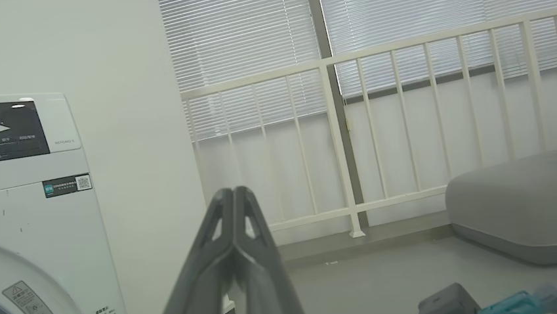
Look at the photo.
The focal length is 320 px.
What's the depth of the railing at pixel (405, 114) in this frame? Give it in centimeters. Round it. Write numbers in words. One hundred eighty-eight centimetres
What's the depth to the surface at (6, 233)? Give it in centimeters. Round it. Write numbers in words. Thirty-eight centimetres
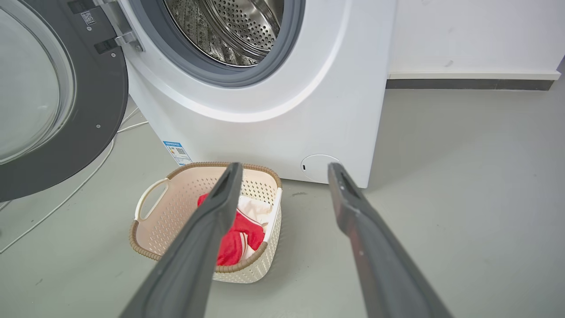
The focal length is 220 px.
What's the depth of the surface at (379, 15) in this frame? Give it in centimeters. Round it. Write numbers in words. Thirty centimetres
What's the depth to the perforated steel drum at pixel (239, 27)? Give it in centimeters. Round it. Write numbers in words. Seventy-four centimetres
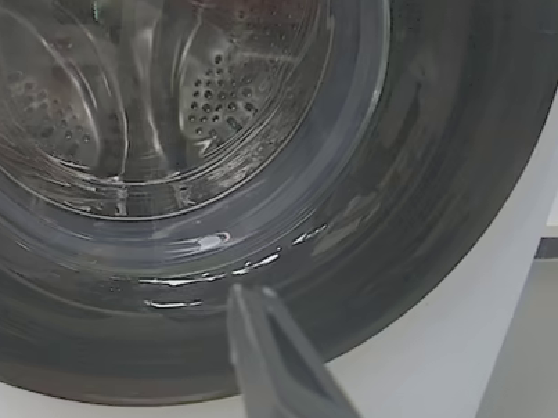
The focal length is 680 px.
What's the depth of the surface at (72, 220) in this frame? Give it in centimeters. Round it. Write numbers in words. Fifty centimetres
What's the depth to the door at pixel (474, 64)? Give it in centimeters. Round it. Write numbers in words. Forty-six centimetres
